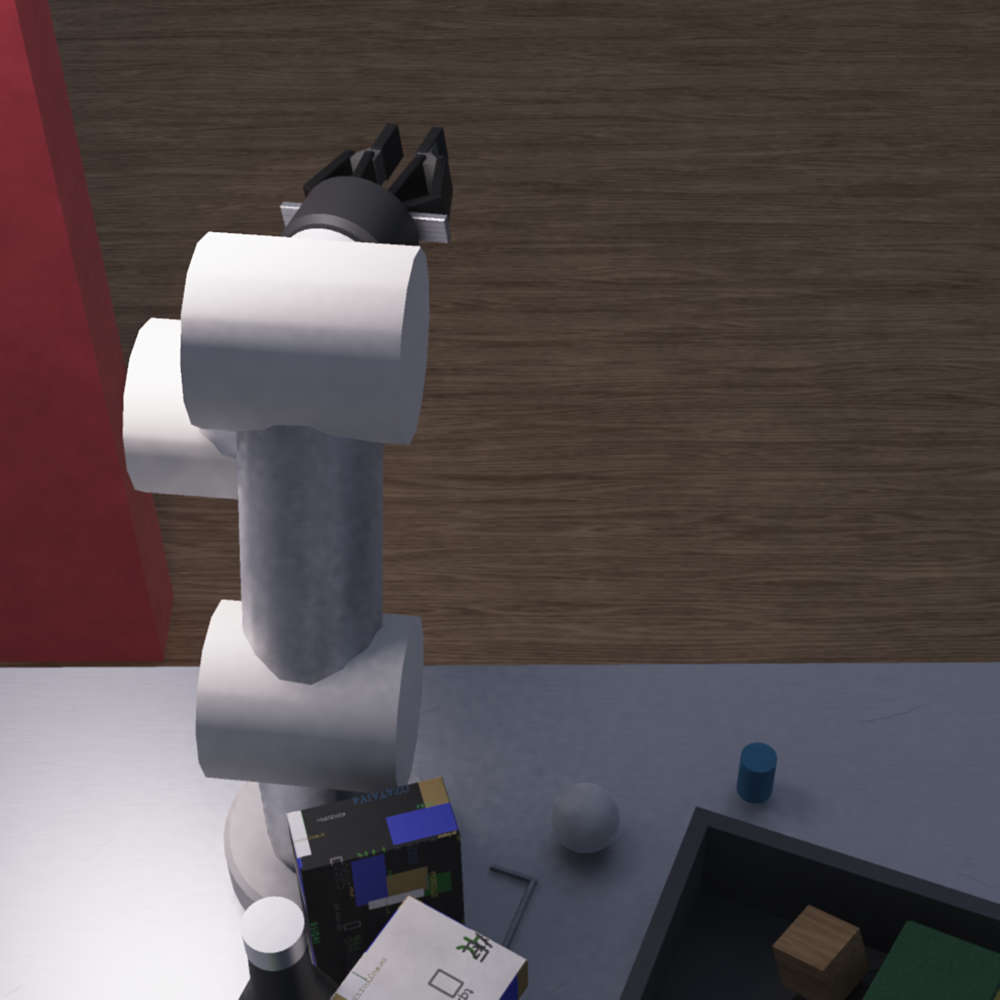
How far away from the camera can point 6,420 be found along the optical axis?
6.873ft

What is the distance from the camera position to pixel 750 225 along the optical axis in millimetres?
2952

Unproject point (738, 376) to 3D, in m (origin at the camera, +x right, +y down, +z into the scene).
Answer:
(0.332, -0.172, 2.732)

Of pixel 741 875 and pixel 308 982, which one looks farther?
pixel 741 875

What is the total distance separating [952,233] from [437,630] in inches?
41.86

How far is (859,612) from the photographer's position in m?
2.444

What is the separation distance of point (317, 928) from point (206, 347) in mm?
320

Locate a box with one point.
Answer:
(373,867)

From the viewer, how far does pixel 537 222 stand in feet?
9.723

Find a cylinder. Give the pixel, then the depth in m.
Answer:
[756, 772], 1.218 m

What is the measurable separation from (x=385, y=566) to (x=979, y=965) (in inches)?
59.09

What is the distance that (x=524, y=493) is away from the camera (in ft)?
8.489

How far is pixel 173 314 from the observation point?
283.4 cm

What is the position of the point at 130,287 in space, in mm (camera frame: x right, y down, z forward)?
(-541, -311, 2876)

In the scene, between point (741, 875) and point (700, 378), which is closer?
point (741, 875)

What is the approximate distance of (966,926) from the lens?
111.6 cm

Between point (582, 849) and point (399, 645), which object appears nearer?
point (399, 645)

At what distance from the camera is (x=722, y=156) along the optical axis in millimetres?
3066

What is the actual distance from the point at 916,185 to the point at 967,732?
6.152 ft
